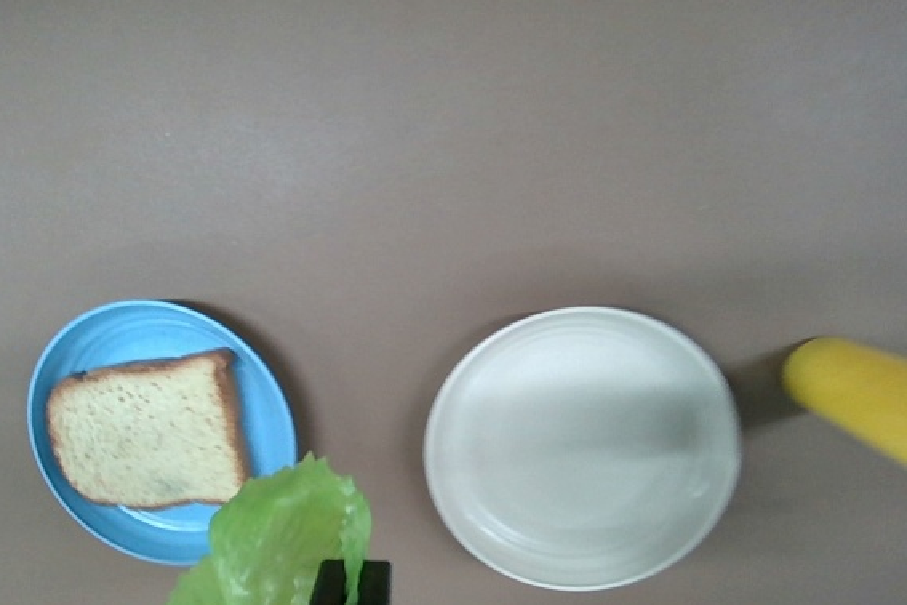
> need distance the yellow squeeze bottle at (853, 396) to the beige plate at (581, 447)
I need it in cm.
The direct distance between the yellow squeeze bottle at (853, 396) and the beige plate at (581, 447) works out to 15.6 centimeters.
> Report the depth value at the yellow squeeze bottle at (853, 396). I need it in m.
From the viewpoint of this photo, the yellow squeeze bottle at (853, 396) is 0.328 meters away.
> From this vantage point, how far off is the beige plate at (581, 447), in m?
In this image, the depth of the beige plate at (581, 447) is roughly 0.422 meters.
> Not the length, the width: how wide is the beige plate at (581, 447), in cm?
The real-world width of the beige plate at (581, 447) is close to 20.2 centimeters.
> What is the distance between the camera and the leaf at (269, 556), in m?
The distance between the lens and the leaf at (269, 556) is 0.150 meters.
